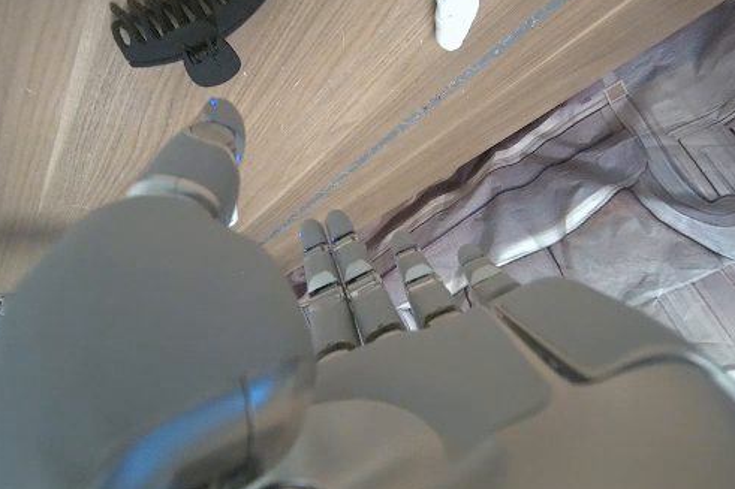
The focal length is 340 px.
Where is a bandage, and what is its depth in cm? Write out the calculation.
Pixel: (455, 11)
Endpoints: (434, 15), (475, 15)
Size in pixels = 475 - 434 = 41 px
Real size ~ 3.5 cm
Depth = focal length * real size / size in pixels = 340 * 3.5 / 41 = 29.0 cm
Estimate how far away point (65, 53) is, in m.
0.246
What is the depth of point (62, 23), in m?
0.228
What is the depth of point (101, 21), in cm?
23.5
